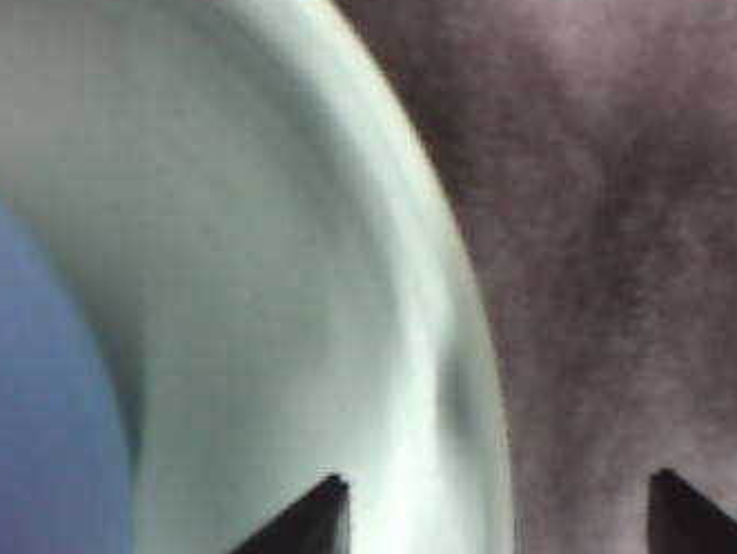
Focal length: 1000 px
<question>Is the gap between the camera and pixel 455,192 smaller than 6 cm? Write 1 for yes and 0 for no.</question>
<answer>0</answer>
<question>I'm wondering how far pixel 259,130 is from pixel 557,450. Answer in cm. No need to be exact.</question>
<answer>7 cm</answer>
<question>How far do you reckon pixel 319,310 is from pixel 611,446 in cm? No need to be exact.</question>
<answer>5 cm</answer>
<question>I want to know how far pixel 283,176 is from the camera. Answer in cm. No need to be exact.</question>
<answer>16 cm</answer>
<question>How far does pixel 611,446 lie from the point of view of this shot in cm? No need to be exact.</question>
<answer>14 cm</answer>
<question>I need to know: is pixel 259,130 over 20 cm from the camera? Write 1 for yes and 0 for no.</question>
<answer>0</answer>
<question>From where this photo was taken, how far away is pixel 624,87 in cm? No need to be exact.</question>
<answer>14 cm</answer>
